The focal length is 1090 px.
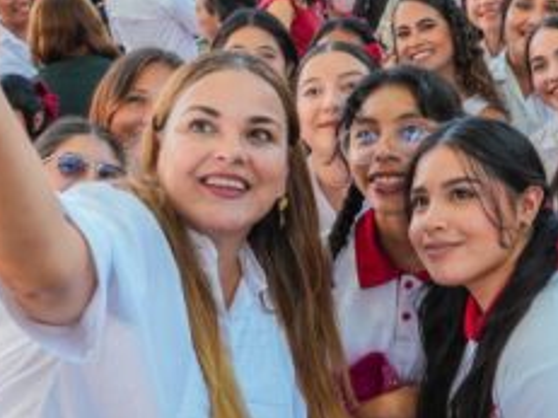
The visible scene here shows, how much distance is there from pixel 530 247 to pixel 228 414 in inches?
20.3

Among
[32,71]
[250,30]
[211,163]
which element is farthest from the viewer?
[32,71]

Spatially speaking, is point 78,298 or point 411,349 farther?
point 411,349

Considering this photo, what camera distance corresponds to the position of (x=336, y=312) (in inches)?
71.6

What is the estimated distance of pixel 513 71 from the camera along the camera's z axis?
3450mm

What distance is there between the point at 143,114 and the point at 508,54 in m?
1.33

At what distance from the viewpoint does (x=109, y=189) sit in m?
1.36

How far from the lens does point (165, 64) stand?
9.04ft

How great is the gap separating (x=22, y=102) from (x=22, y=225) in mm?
2169

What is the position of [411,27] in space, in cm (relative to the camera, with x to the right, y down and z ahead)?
(38, -52, 312)

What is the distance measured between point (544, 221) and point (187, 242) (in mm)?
560

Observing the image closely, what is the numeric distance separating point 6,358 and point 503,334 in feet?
2.07

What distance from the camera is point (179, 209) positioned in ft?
4.72

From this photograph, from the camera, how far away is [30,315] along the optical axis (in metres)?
1.11

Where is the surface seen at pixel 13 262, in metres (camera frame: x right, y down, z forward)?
(-0.24, 0.05, 1.04)

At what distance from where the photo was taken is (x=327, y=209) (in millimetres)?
2489

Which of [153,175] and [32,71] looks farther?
[32,71]

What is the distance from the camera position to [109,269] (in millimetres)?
1178

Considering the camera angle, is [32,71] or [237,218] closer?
[237,218]

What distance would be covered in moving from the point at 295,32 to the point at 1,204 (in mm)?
3720

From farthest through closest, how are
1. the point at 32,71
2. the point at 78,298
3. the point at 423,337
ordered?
the point at 32,71 > the point at 423,337 > the point at 78,298

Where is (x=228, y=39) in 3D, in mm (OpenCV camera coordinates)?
(-149, -505, 3294)

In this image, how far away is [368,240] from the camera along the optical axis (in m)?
1.93
